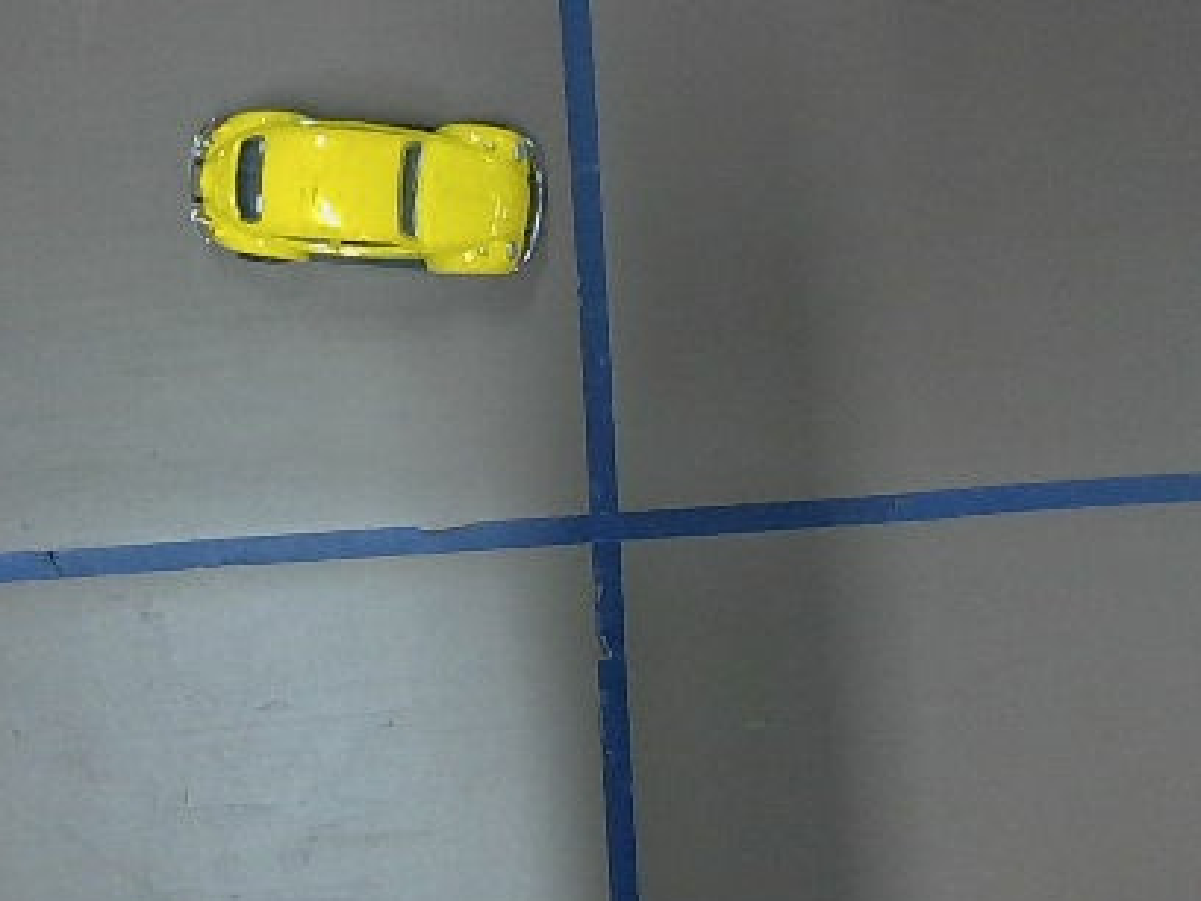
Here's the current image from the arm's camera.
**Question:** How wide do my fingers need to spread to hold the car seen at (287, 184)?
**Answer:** 4.3 centimetres

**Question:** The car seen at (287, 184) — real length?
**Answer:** 11.6 centimetres

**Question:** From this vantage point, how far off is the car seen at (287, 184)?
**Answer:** 42.6 centimetres

